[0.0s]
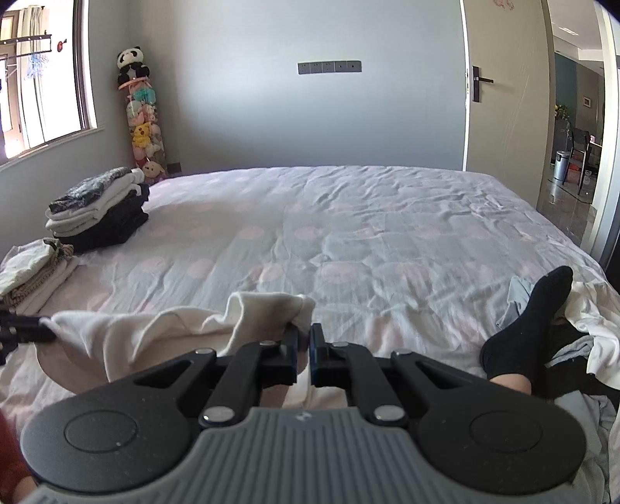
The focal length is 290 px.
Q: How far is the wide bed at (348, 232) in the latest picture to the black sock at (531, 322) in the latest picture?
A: around 48.7 cm
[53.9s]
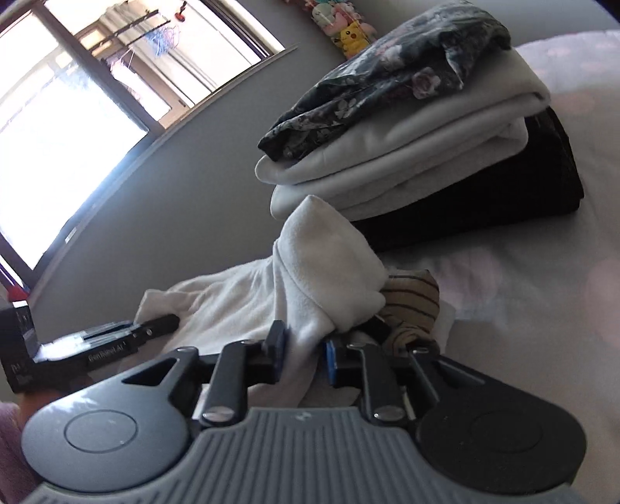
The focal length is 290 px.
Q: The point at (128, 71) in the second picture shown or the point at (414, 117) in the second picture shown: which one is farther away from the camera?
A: the point at (128, 71) in the second picture shown
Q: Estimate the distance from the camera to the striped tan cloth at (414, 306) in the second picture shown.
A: around 17.0 cm
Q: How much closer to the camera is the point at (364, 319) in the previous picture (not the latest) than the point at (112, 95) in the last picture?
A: 42.4 cm
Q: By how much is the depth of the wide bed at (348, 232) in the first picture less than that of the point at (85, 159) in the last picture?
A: 18.7 cm
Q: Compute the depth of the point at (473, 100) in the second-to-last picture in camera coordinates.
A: around 151.2 cm
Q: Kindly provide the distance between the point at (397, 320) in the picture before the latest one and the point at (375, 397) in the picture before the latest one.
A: around 42.5 cm
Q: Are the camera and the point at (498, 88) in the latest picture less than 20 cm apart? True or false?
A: true
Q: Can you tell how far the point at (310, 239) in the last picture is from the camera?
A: around 13.8 cm
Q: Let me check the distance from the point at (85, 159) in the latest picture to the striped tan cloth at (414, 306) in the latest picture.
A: around 132.3 cm
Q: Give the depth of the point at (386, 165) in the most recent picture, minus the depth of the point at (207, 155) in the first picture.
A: -197.3 cm
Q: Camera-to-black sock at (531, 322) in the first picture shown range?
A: around 33.1 cm
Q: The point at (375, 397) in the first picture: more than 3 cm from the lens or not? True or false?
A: true
